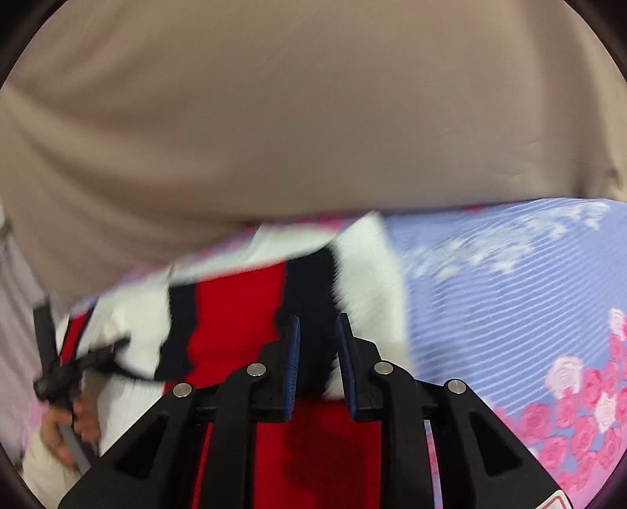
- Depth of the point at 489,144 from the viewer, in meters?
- ~0.187 m.
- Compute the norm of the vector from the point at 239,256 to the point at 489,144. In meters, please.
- ~0.333 m.
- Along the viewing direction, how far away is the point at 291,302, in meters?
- ~0.201 m.
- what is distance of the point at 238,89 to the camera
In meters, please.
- ~0.181 m.
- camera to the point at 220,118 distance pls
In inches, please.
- ~8.1 in.
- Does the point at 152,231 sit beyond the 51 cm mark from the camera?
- No.
